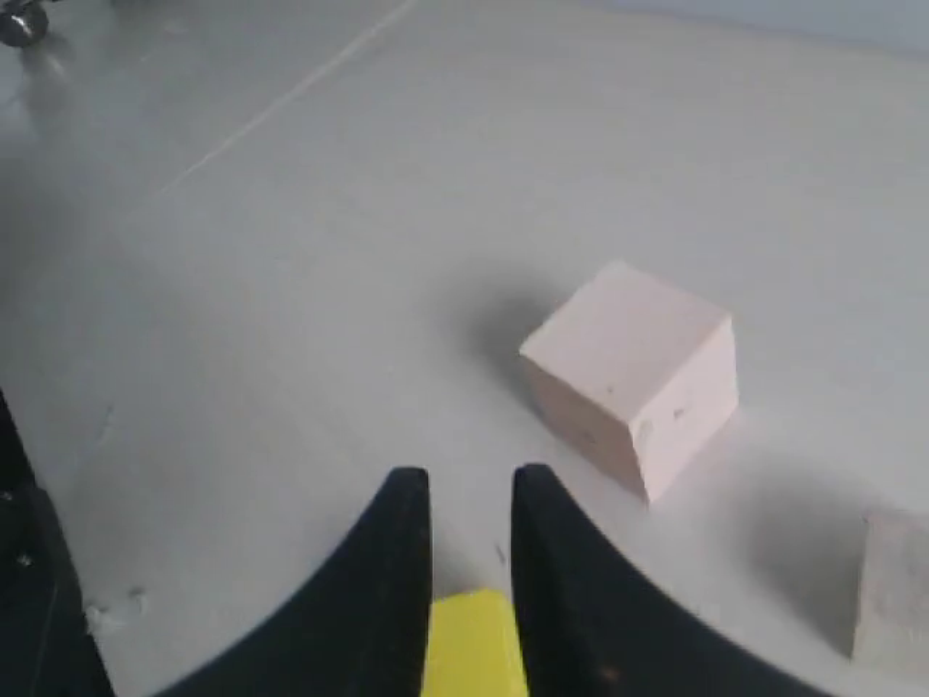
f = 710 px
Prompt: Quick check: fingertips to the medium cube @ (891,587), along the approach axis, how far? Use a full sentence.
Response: Counting only the direction the gripper points, the medium cube @ (891,587) is ahead of the jaw tips by 137 mm.

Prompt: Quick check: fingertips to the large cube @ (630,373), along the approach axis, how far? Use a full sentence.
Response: Counting only the direction the gripper points, the large cube @ (630,373) is ahead of the jaw tips by 231 mm.

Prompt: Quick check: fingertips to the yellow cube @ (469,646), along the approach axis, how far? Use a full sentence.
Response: Counting only the direction the gripper points, the yellow cube @ (469,646) is ahead of the jaw tips by 152 mm.

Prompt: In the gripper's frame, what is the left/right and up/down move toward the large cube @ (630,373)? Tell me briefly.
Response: Go 87 mm to the right and 79 mm down.

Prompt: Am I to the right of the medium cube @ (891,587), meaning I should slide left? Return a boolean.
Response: False

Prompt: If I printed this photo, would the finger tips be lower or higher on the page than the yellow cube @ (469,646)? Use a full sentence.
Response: The finger tips are higher in the photo.

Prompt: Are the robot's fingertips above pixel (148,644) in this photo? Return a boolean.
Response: True.

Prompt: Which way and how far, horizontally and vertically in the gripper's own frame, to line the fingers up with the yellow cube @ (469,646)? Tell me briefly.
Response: It's 3 mm to the right and 178 mm down.

